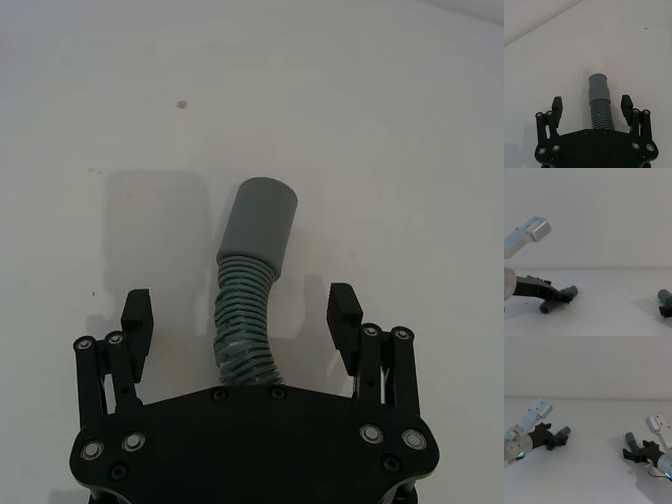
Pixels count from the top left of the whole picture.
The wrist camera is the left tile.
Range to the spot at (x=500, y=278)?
approx. 19.8cm
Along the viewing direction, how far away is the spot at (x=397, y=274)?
approx. 19.1cm
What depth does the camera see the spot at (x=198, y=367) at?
approx. 16.3cm
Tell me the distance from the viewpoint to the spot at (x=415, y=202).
approx. 20.8cm
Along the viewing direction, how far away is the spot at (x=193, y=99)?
approx. 21.5cm
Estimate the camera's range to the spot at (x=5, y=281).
approx. 16.5cm
